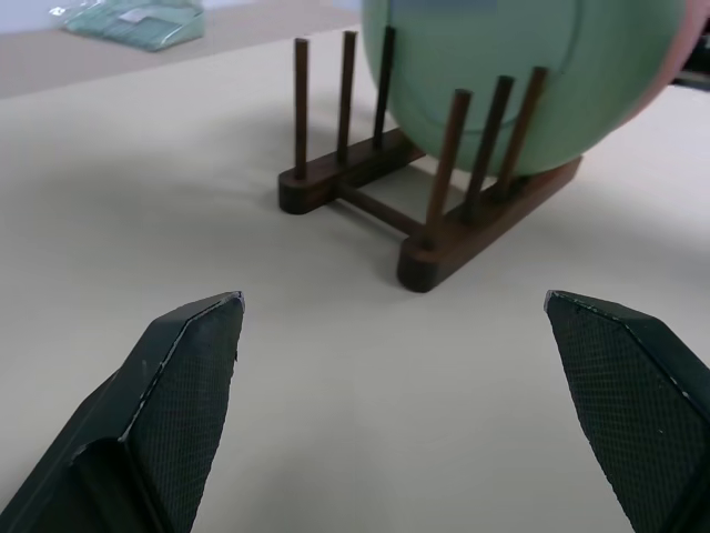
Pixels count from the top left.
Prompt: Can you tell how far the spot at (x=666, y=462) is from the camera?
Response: 2.5 inches

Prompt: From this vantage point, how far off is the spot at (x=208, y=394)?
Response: 3.2 inches

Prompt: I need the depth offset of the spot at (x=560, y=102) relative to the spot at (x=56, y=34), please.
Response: -10.1 inches

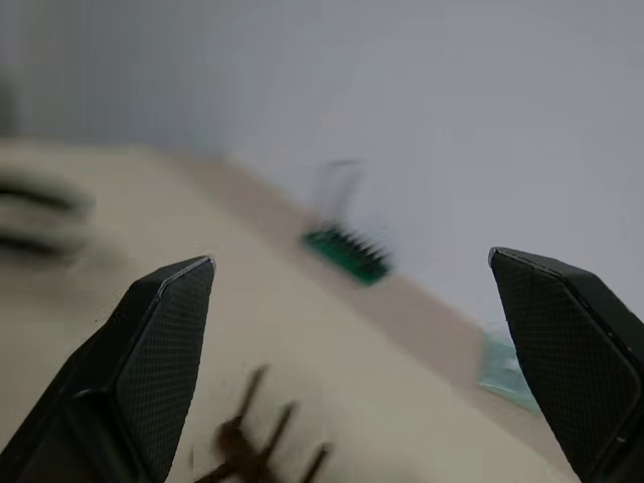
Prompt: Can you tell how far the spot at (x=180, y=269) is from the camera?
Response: 3.3 inches

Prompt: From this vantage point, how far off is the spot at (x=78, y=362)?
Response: 2.3 inches

